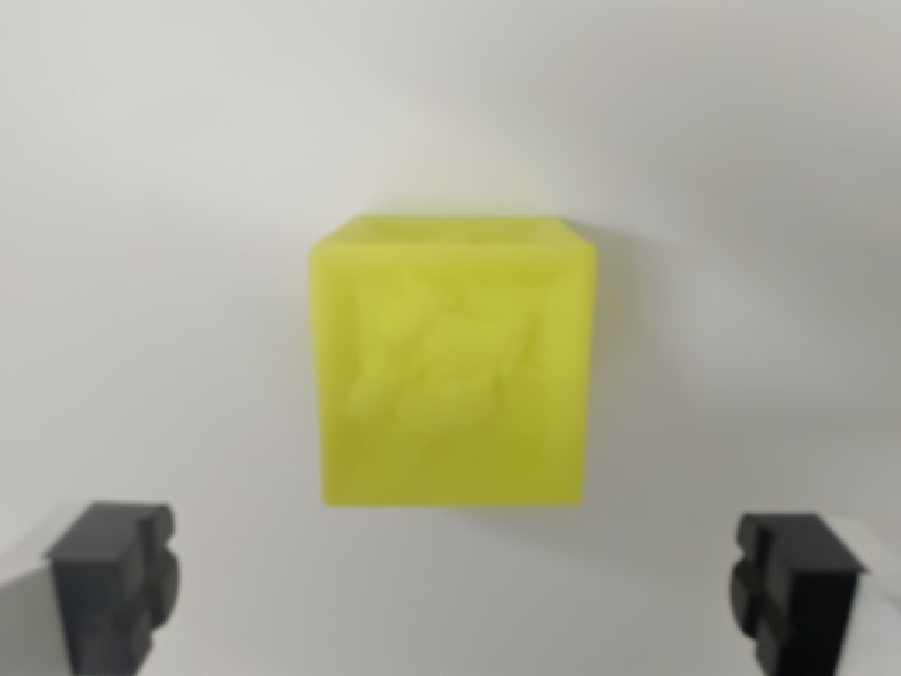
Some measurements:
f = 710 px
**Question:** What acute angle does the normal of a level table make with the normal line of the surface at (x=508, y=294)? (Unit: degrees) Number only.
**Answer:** 4

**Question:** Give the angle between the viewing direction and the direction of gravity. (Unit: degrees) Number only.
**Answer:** 14

